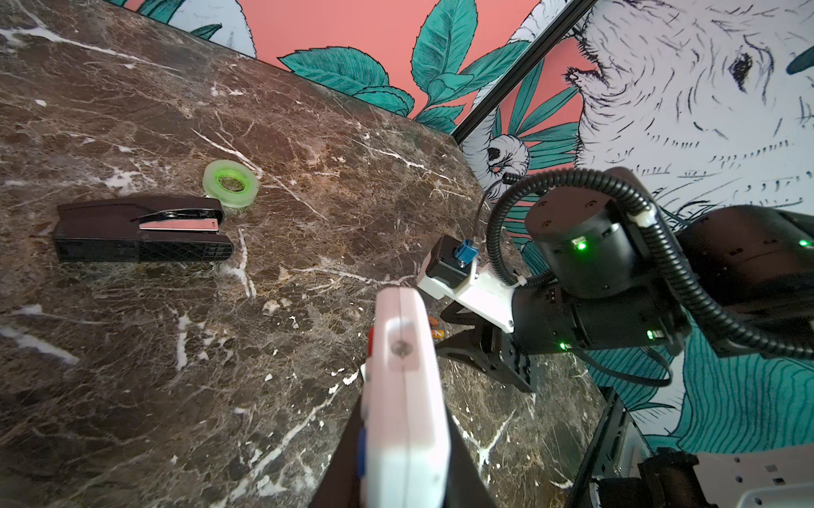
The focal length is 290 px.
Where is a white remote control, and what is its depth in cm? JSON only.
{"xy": [399, 351], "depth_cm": 6.5}
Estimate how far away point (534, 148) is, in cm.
74.7
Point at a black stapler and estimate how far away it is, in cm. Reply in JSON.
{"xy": [141, 233], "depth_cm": 21.1}
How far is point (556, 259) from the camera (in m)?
0.19
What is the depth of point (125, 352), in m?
0.20
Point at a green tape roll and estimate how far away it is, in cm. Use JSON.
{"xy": [230, 183], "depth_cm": 30.2}
